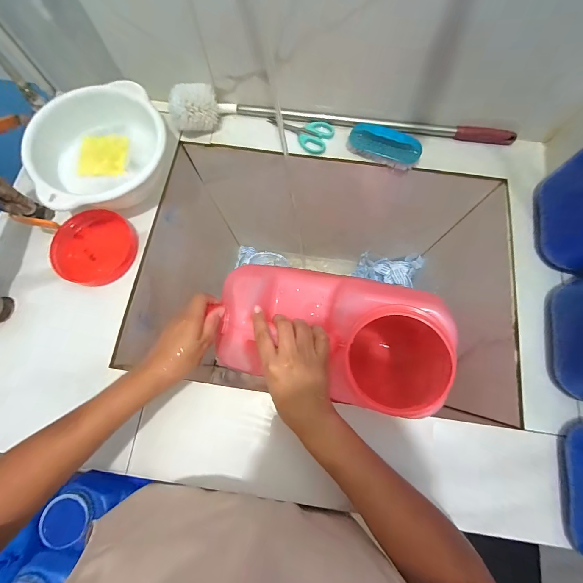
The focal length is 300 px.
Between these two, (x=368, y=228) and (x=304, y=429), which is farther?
(x=368, y=228)

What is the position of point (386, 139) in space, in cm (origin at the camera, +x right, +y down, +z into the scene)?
(16.2, -26.0, 50.8)

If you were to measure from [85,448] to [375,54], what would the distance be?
2.076 feet

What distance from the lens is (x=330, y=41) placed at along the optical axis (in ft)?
1.450

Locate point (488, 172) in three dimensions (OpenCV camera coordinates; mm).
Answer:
(348, -210, 523)

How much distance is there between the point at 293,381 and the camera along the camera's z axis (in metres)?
0.330

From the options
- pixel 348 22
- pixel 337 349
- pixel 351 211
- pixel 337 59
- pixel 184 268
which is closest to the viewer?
pixel 337 349

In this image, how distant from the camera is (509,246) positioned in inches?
18.97

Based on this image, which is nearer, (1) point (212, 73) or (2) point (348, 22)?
(2) point (348, 22)

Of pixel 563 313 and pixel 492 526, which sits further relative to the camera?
pixel 492 526

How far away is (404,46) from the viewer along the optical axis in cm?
42.9

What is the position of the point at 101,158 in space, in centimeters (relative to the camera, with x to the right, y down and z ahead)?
(-31.5, -22.1, 49.4)

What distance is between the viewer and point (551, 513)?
1.295 feet

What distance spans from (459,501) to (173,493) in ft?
1.478

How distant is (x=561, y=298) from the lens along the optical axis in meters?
0.416

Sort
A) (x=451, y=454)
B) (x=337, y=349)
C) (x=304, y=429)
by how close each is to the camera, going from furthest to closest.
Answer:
(x=451, y=454) > (x=337, y=349) > (x=304, y=429)

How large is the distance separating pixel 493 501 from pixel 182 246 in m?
0.694

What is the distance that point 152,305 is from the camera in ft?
1.727

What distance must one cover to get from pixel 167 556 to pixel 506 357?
49.0 cm

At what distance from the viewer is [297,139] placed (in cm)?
54.1

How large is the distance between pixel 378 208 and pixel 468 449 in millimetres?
507

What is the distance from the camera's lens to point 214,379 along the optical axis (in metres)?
0.821

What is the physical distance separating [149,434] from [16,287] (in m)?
0.323
